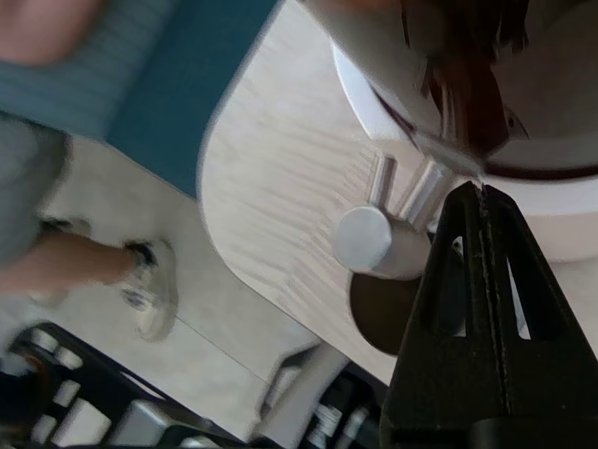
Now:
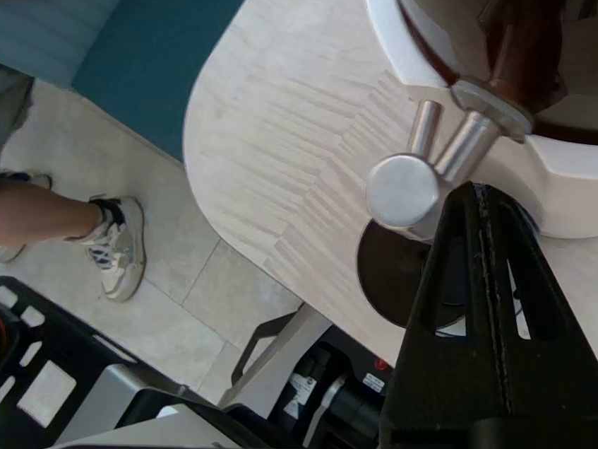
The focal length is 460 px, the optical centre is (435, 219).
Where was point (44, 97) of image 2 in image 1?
[82, 151]
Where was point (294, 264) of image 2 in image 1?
[304, 298]
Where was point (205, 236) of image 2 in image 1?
[232, 273]
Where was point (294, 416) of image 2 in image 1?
[321, 447]
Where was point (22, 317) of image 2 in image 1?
[62, 361]
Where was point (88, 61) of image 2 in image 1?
[119, 115]
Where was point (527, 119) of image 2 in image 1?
[478, 165]
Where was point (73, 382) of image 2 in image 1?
[108, 421]
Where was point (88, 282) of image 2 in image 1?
[124, 323]
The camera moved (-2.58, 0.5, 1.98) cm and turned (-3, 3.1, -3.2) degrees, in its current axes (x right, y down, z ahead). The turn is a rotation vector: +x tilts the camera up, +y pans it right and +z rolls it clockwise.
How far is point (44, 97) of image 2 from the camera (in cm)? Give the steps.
In image 1: (82, 151)
Lens distortion: small
Without the rotation = (82, 151) rotated by (3, -3.1, 3.2) degrees = (42, 101)
Shift in y = 101 − 97 = 4 px, too small to triangulate
Depth by eye ≈ 154.4 cm
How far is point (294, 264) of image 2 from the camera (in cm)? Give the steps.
In image 1: (304, 298)
Lens distortion: small
Without the rotation = (304, 298) rotated by (3, -3.1, 3.2) degrees = (274, 266)
Shift in x = 274 − 294 = -20 px
Pixels from centre = 274 − 435 = -161 px
Depth = (focal length × move right − pixels from centre × move ahead) / shift = (460 × (-2.58) − (-161) × 1.98) / (-20) = (-1186.8 − (-318.78)) / (-20) = -868.02 / (-20) = 43.4 cm
